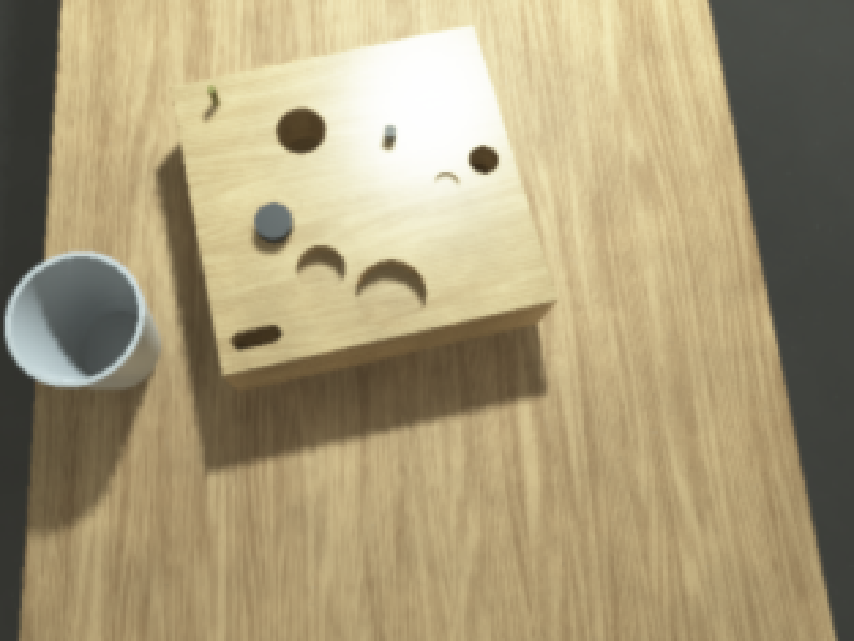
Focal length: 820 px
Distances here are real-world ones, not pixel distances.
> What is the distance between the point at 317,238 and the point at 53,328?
Approximately 18.1 centimeters
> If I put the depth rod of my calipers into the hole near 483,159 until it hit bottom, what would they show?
Approximately 3.0 centimeters
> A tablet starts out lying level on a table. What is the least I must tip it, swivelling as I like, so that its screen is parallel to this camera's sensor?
Approximately 14°
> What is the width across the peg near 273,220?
Approximately 2.4 centimeters
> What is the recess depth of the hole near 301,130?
Approximately 4.6 centimeters
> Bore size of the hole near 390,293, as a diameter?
Approximately 4.5 centimeters
